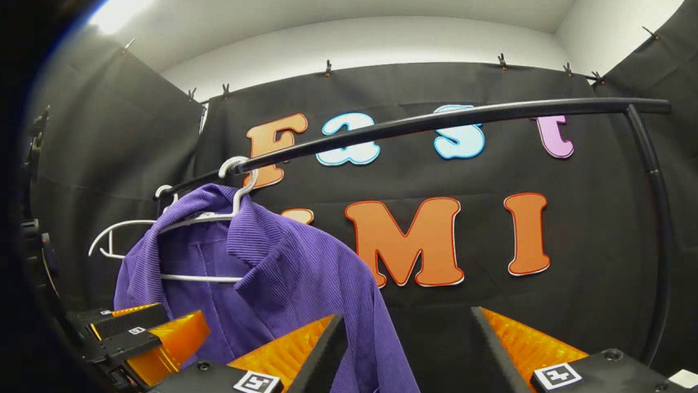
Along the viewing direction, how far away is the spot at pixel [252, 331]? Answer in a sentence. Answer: The spot at pixel [252, 331] has a depth from the camera of 33.2 cm.
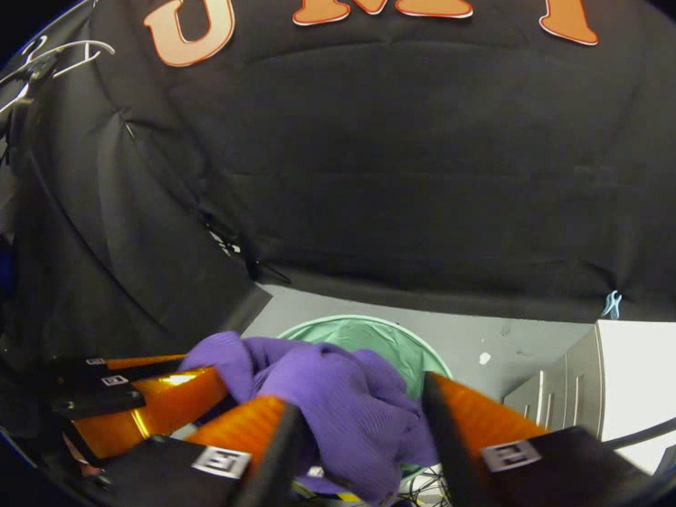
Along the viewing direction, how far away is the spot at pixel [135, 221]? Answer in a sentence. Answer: The spot at pixel [135, 221] has a depth from the camera of 76.5 cm.
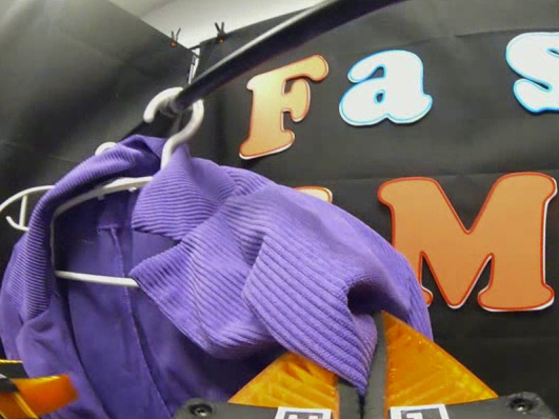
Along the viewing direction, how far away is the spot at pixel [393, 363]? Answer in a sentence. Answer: The spot at pixel [393, 363] has a depth from the camera of 10.0 cm.
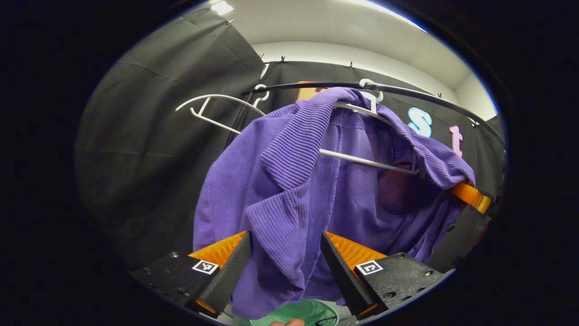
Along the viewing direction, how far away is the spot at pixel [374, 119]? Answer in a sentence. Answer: The spot at pixel [374, 119] has a depth from the camera of 22.0 cm.
